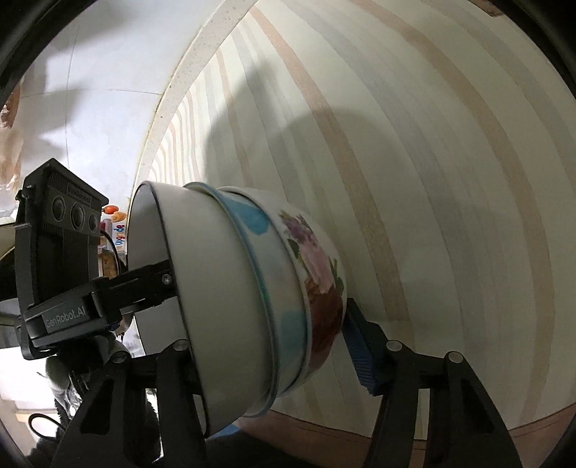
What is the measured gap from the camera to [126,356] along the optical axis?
0.204 ft

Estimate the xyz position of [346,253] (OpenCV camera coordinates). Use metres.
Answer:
(0.034, 0.005, 0.122)

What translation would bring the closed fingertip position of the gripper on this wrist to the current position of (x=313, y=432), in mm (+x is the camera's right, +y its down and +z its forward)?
(23, 138, 21)

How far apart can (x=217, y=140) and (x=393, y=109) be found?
0.184 m

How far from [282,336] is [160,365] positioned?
4.6 centimetres

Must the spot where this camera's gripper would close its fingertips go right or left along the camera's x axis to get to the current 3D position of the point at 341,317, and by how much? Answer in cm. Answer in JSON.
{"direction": "right", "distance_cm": 2.4}

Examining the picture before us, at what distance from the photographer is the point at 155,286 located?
0.094m

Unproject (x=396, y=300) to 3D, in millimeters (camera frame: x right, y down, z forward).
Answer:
(56, 29, 103)

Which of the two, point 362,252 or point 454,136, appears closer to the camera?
point 454,136

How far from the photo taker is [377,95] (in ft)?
0.311

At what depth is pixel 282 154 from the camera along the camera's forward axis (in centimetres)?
14.9

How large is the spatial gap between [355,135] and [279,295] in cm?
9.5

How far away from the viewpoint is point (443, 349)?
8.3 centimetres

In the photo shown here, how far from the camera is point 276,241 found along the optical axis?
0.244 feet

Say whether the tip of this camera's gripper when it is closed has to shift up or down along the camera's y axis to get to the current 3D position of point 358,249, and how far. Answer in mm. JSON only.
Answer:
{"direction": "up", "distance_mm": 34}

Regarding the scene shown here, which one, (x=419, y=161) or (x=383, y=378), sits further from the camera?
(x=419, y=161)

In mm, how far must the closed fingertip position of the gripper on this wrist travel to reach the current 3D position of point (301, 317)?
59

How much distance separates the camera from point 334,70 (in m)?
0.109

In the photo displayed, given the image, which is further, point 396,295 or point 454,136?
point 396,295

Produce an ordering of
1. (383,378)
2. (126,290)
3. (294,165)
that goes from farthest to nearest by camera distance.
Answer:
(294,165) > (126,290) > (383,378)

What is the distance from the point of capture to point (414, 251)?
3.72 inches

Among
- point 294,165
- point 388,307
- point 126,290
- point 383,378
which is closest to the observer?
point 383,378

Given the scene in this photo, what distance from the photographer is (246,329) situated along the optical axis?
6.0 centimetres

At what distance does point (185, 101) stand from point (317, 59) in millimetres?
273

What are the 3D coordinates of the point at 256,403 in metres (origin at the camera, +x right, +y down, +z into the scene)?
(-0.011, 0.061, 0.069)

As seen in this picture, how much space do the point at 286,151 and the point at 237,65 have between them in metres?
0.146

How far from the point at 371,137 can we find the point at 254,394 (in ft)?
0.421
